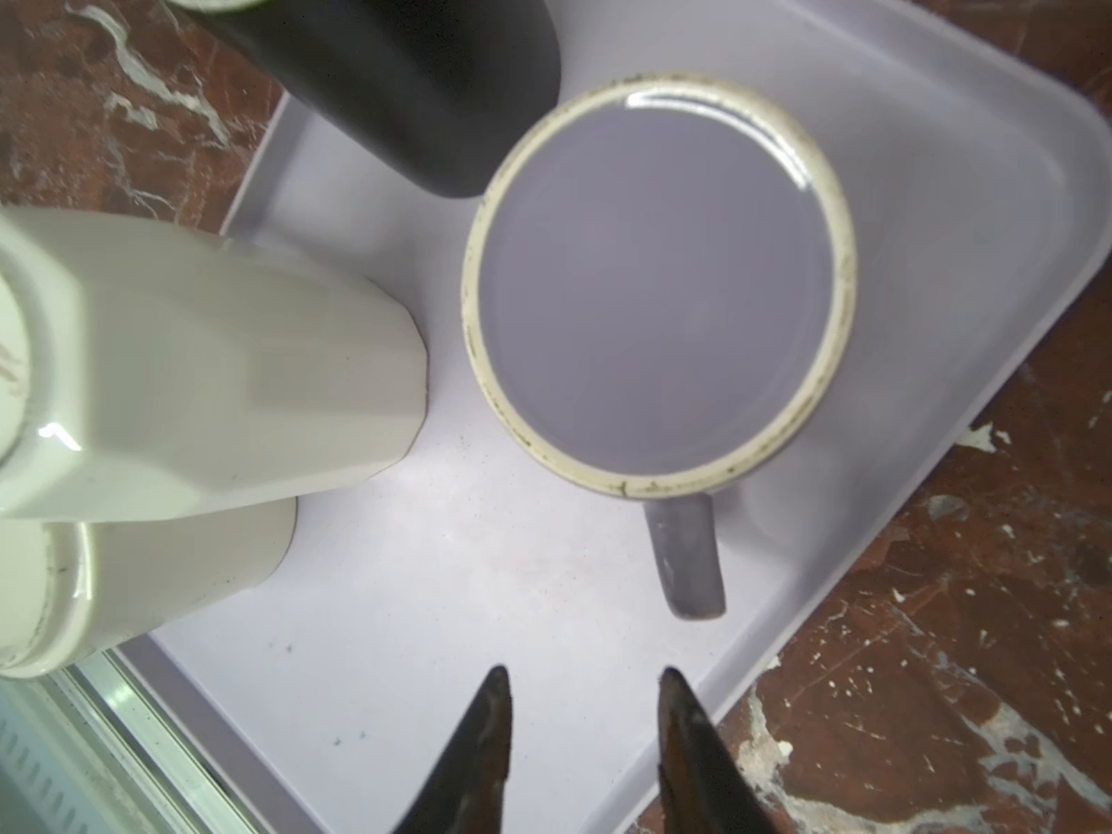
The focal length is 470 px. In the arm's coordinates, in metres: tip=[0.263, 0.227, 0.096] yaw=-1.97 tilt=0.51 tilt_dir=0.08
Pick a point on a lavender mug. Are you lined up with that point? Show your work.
Lavender mug: pixel (657, 288)
Going straight down, the gripper lands at: (638, 559)
Offset right in the image: about 0.014 m
Offset up in the image: about 0.074 m
Image right, in the arm's axes = (cos(yaw), sin(yaw)) = (cos(-1.97), sin(-1.97)) = (-0.389, -0.921)
Image up, in the arm's axes = (-sin(yaw), cos(yaw)) = (0.921, -0.389)
Move = offset right * image right + offset up * image up = 0.014 * (-0.389, -0.921) + 0.074 * (0.921, -0.389) = (0.063, -0.042) m
Target = tip + move = (0.263, 0.227) + (0.063, -0.042) = (0.326, 0.185) m
Length of the move = sqrt(0.063^2 + (-0.042)^2) = 0.076 m
Lined up (within 0.02 m)? 0.076 >= 0.02, so no
